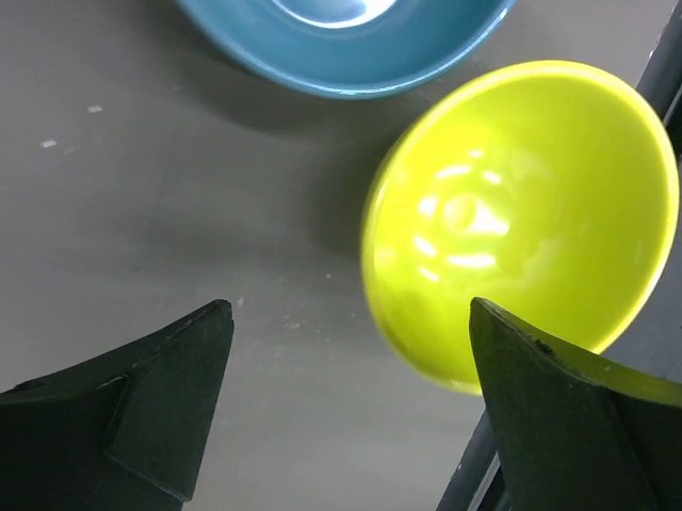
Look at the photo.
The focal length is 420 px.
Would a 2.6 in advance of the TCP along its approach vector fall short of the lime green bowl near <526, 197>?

no

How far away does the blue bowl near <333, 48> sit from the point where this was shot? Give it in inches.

5.6

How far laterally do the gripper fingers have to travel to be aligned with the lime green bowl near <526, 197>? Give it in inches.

right 2.8

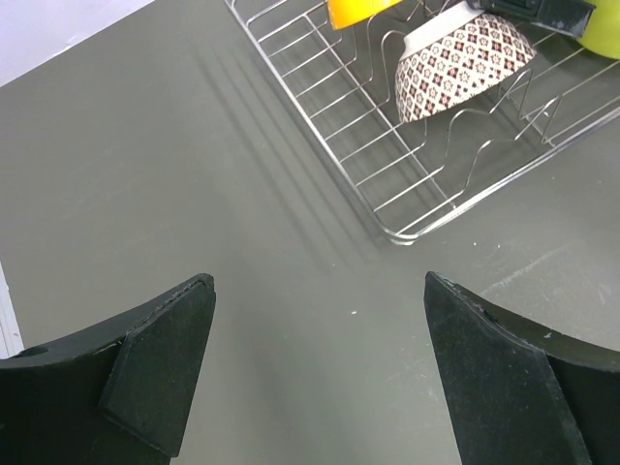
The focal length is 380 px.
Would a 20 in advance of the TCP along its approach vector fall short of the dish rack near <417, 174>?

no

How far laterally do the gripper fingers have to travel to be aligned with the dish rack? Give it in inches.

right 3.9

